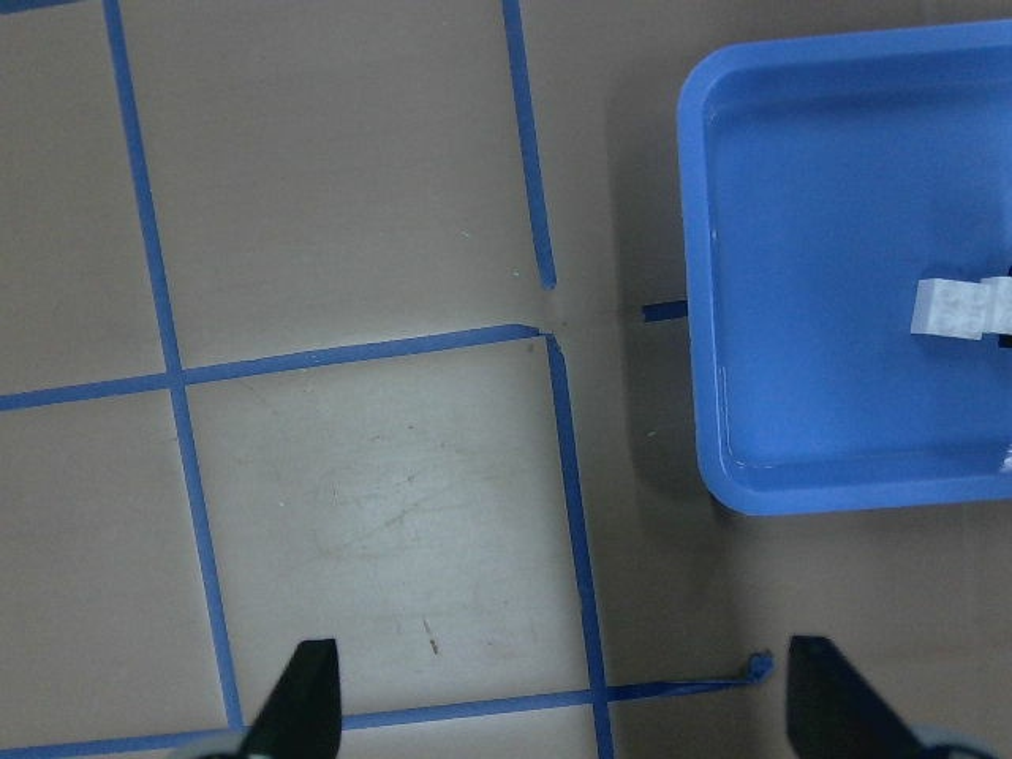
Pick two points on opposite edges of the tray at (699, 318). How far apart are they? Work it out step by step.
Physical size ~ 26.6 cm
Edges: (841, 35), (868, 508)
Apparent size = sqrt((868 - 841)**2 + (508 - 35)**2) = 474 px
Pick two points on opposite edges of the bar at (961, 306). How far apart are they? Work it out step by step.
Physical size ~ 3.3 cm
Edges: (961, 282), (961, 339)
Apparent size = 339 - 282 = 57 px
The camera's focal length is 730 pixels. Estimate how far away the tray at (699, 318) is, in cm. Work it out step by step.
Depth = focal length * physical size / apparent size = 730 * 26.6 / 474 = 41.0 cm
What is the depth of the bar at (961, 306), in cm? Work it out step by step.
Depth = focal length * physical size / apparent size = 730 * 3.3 / 57 = 42.3 cm
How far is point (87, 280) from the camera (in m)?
0.463
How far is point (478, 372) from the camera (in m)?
0.458
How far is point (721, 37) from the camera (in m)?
0.432
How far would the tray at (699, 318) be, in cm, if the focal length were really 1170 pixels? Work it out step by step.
Depth = focal length * physical size / apparent size = 1170 * 26.6 / 474 = 65.7 cm
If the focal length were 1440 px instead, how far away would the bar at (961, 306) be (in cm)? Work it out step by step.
Depth = focal length * physical size / apparent size = 1440 * 3.3 / 57 = 83.4 cm
